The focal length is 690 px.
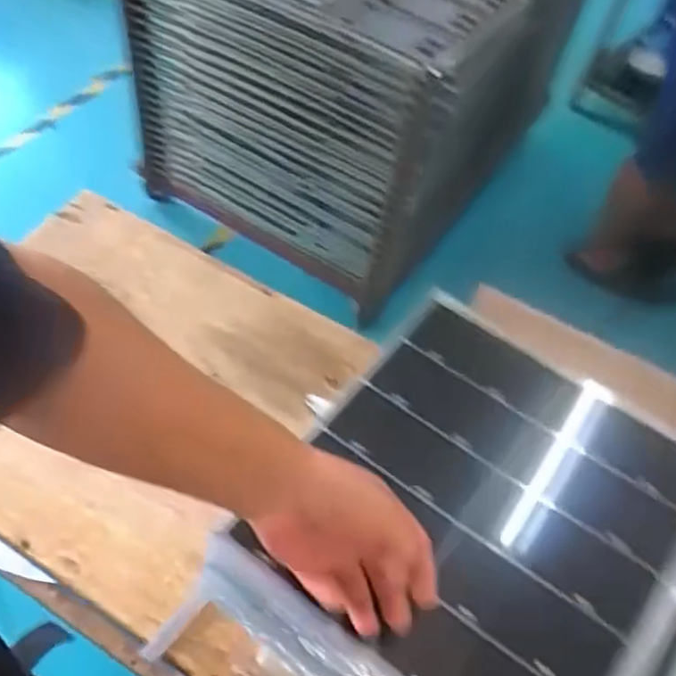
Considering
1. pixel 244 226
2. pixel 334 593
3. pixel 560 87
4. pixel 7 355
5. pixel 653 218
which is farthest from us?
pixel 560 87

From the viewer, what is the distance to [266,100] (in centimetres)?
141.5

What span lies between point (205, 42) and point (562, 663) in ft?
4.195

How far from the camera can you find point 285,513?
39.6 cm

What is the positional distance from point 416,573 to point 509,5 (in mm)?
1259

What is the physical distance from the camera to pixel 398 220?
1446 millimetres

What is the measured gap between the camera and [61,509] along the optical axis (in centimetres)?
75.5

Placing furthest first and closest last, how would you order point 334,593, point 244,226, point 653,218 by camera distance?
point 653,218, point 244,226, point 334,593

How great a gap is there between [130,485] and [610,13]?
73.72 inches

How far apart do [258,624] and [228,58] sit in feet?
3.888

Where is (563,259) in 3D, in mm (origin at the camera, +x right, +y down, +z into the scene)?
(603, -201, 1950)

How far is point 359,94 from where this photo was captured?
1.315 metres

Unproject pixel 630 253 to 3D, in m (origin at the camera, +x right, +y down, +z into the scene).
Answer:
(0.753, -0.208, 1.883)

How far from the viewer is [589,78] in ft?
7.238

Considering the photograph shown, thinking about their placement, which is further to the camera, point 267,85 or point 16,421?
point 267,85

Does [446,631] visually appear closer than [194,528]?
Yes

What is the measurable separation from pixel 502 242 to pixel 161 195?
0.885 m

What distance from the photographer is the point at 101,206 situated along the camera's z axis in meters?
1.036

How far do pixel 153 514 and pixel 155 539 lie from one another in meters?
0.032

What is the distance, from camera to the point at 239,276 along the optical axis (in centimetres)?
99.4

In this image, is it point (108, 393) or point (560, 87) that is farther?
point (560, 87)

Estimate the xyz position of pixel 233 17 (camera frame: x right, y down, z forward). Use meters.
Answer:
(-0.196, -0.579, 1.315)

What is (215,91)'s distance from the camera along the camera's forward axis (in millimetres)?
1472
